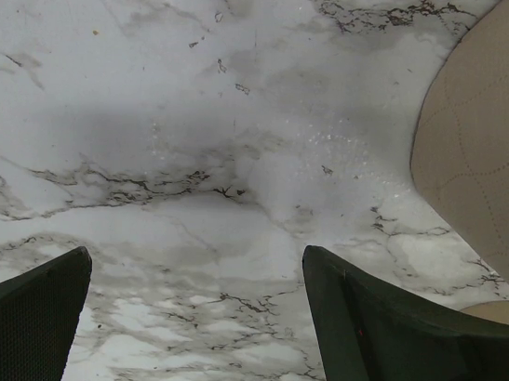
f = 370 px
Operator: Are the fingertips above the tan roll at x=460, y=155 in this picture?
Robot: No.
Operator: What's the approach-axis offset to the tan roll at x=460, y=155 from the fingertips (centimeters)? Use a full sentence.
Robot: The along-axis distance from the fingertips to the tan roll at x=460, y=155 works out to 1.4 centimeters.
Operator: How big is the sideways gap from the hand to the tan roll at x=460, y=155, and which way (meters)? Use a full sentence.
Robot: Relative to the jaws, the side-to-side position of the tan roll at x=460, y=155 is 0.094 meters right.
